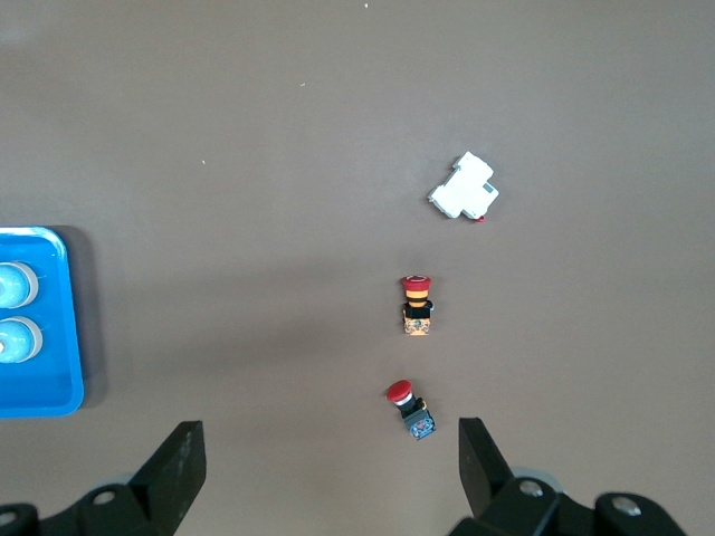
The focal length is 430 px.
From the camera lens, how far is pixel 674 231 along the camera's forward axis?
58.7cm

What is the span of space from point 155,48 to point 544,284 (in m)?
0.61

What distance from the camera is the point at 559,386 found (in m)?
0.62

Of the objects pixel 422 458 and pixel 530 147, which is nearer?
pixel 530 147

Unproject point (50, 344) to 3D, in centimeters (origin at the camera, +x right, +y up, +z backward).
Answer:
(-44.1, -10.7, -61.0)

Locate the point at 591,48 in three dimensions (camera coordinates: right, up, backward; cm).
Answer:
(30.0, 28.7, -55.5)

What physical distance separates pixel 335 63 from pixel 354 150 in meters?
0.11

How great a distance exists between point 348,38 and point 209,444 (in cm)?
60.0

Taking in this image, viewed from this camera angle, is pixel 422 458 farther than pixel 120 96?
Yes

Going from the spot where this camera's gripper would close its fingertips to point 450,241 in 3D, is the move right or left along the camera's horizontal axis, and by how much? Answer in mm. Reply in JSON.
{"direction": "right", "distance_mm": 135}

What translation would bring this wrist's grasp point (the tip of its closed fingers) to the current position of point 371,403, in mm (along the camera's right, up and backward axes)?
(27, -134, -459)

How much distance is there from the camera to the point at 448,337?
60.9cm

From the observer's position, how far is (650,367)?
613 millimetres

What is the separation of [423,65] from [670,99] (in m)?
0.33

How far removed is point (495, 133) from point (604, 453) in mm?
492

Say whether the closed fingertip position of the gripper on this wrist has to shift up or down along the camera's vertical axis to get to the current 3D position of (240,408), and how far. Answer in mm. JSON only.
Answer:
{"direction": "down", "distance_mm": 141}

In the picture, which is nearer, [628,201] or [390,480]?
[628,201]

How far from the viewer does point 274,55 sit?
0.56 m

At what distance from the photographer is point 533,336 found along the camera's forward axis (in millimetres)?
608

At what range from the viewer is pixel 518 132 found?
22.45 inches

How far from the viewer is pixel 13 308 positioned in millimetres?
603

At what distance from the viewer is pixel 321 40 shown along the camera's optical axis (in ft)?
1.82

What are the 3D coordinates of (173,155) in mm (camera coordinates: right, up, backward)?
(-250, 153, -577)

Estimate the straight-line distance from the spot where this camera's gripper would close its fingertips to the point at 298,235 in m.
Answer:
0.45

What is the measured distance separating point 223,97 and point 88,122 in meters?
0.18
